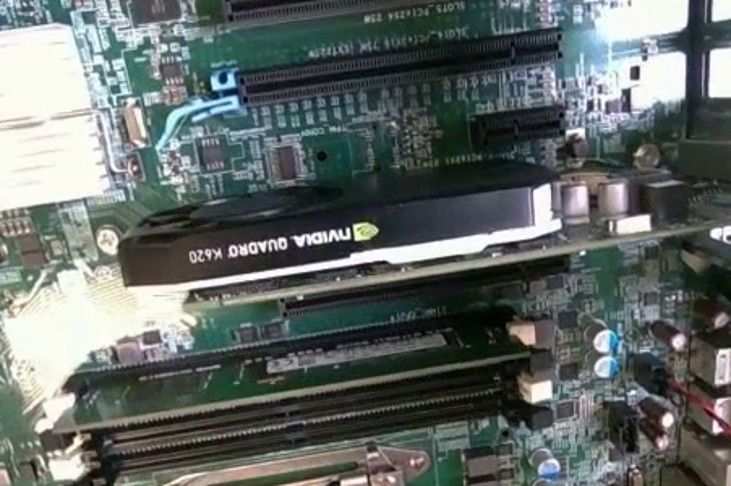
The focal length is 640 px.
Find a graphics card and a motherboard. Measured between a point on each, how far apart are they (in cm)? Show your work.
Graphics card: pixel (397, 217), depth ≈ 12.4 cm
Motherboard: pixel (106, 417), depth ≈ 17.7 cm
Difference in the image plane ≈ 9.0 cm
Depth difference = 17.7 − 12.4 = 5.3 cm
Distance = √(difference in the image plane² + depth difference²) = √(9.0² + 5.3²) = 10.4 cm
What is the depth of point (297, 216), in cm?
12.3
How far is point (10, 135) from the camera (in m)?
0.168
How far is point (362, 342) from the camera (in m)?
0.199
